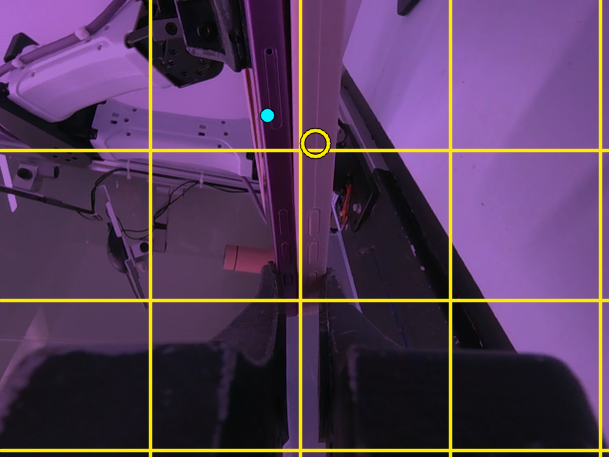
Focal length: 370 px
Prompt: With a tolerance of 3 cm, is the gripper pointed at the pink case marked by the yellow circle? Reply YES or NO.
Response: NO

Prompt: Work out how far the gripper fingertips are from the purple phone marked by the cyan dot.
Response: 6.9 cm

